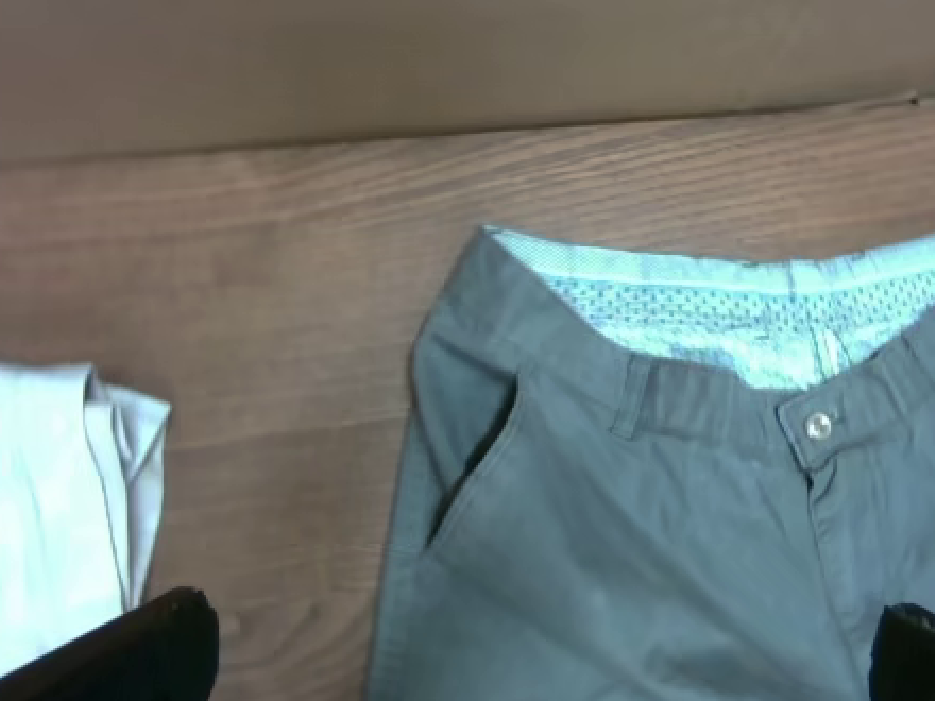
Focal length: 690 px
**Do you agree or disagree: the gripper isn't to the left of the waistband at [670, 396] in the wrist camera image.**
disagree

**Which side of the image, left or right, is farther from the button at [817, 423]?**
left

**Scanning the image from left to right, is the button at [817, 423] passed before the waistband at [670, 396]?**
no

